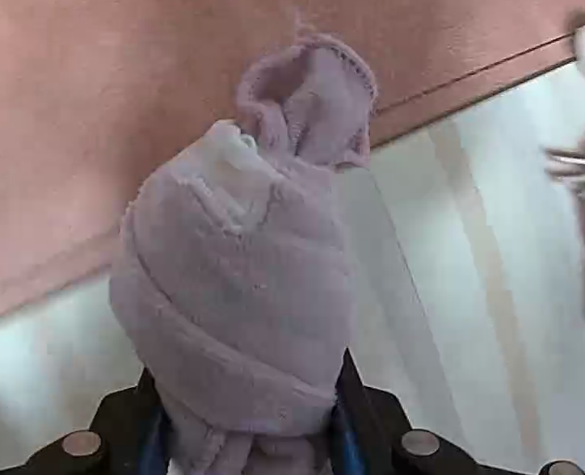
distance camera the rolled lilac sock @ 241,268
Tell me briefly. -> The camera is 0.091 metres from the rolled lilac sock @ 241,268.
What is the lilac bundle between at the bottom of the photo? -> The lilac bundle is between two dark gripper fingers.
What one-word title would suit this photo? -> Laundry
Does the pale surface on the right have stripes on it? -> Yes, it does.
